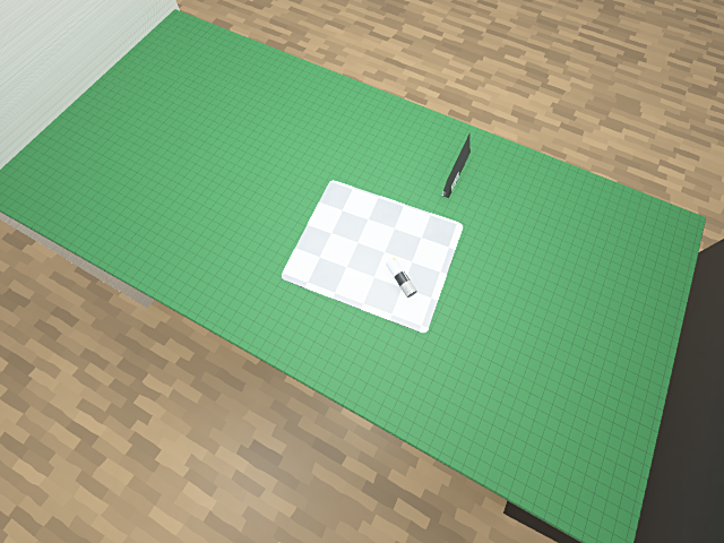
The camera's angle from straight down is 23°.
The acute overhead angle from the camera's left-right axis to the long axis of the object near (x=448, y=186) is 64°.
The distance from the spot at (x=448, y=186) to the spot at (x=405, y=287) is 21 cm.
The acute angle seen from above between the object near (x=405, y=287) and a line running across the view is 61°.
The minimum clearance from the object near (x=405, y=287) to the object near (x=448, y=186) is 17 cm.
